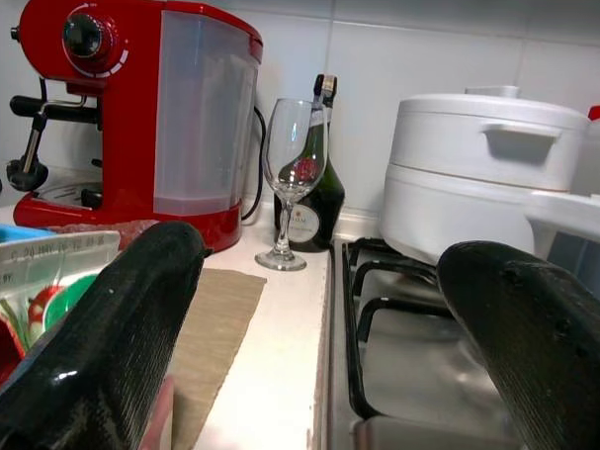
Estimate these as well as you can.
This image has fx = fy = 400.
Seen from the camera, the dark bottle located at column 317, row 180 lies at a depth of 46.9cm.
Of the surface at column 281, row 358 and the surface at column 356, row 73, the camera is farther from the surface at column 356, row 73.
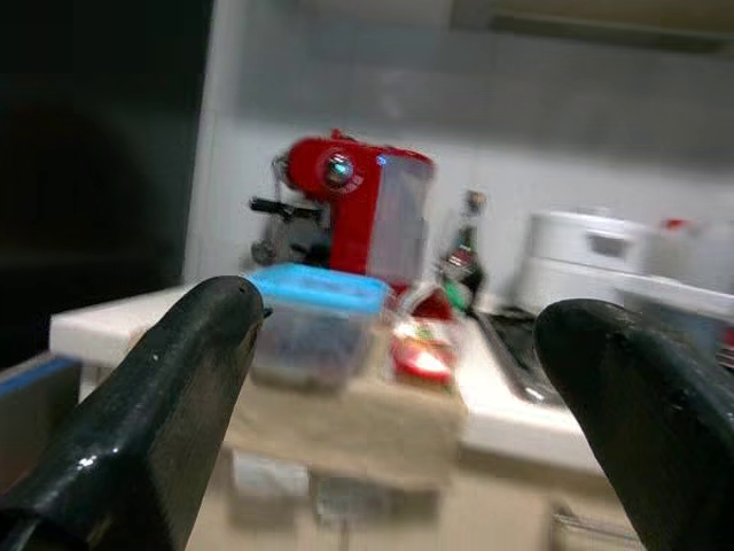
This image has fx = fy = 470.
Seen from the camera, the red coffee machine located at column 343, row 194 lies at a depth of 72.2cm.
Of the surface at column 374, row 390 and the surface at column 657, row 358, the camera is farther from the surface at column 374, row 390.
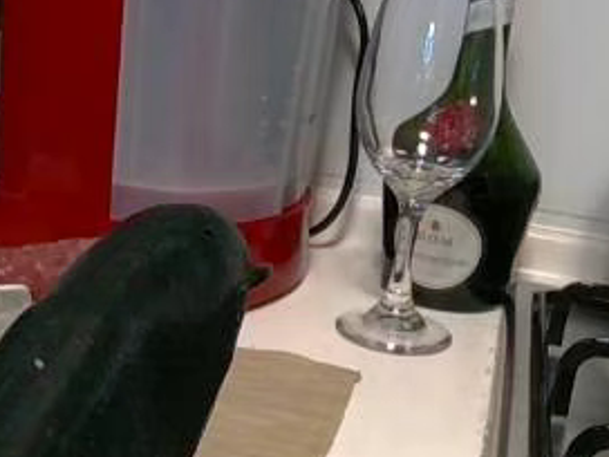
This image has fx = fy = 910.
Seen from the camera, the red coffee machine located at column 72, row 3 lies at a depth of 45.7cm.
